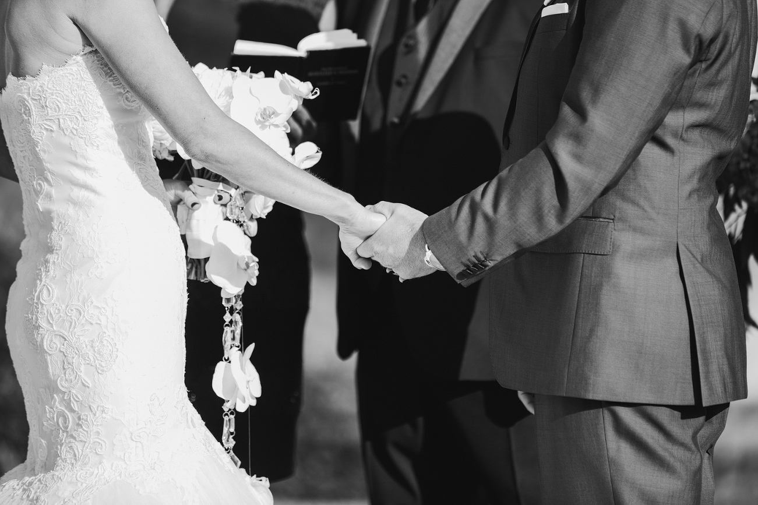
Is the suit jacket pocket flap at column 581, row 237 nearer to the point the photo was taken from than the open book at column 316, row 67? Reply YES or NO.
YES
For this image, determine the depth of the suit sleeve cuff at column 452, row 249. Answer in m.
1.858
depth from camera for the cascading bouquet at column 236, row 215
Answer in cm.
209.9
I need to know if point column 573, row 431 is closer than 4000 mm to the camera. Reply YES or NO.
YES
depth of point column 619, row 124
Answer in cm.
170.9
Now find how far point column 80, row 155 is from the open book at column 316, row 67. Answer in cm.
73.6
